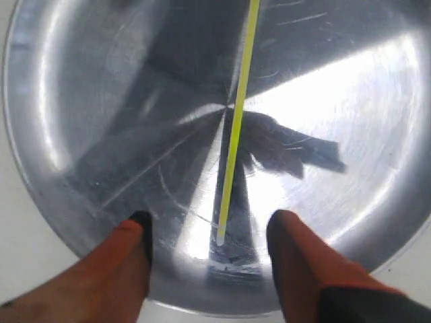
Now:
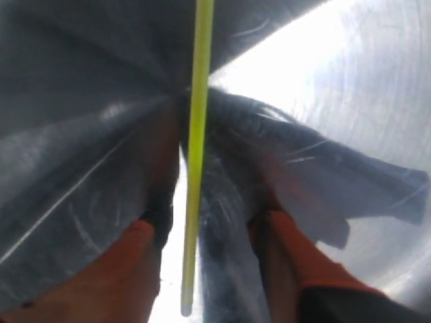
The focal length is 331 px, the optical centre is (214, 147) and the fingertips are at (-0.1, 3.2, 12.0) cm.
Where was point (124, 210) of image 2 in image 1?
[189, 172]
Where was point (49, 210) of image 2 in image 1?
[147, 168]
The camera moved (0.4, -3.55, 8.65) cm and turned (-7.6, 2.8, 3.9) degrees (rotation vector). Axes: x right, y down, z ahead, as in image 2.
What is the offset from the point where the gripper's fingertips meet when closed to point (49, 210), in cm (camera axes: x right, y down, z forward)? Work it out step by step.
Match in image 1: (147, 168)
Lens distortion: small
With the camera's turn undone = (147, 168) rotated by (7.6, -2.8, -3.9) degrees = (130, 129)
Shift in x = 130 - 49 = 81 px
Pixels from centre = 130 - 214 = -84 px
Depth = (focal length * move right - pixels from centre * move ahead) / shift = (331 * 0.4 - (-84) * 8.65) / 81 = (132.4 - (-726.6)) / 81 = 859 / 81 = 10.6 cm
Right of the camera = (x - centre x) * depth / focal length = (49 - 214) * 10.6 / 331 = -5.3 cm
Down from the camera = (y - centre y) * depth / focal length = (210 - 147) * 10.6 / 331 = 2.0 cm
Offset = (right, down, depth) - fingertips = (-5.3, 2.0, 10.6) - (-0.1, 3.2, 12.0) = (-5.2, -1.2, -1.4) cm
Is that point where the fingertips would close? no
